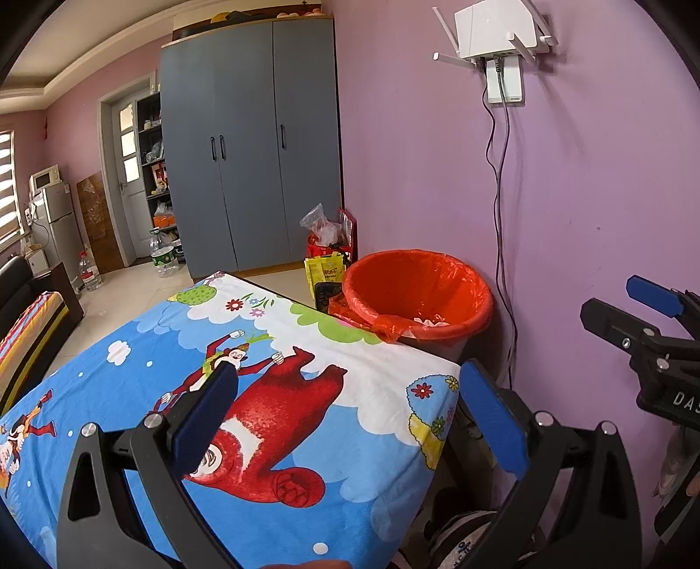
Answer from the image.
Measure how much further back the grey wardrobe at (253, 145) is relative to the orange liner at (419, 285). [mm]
By about 897 mm.

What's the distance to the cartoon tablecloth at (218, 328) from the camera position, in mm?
426 mm.

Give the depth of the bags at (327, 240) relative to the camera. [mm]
Maybe 1725 mm.

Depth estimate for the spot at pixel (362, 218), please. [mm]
I'd estimate 1428 mm.

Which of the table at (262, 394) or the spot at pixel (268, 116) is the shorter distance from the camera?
It's the table at (262, 394).

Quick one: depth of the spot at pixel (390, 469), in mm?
The depth is 217 mm.

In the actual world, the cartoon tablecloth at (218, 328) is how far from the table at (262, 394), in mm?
It's about 177 mm.

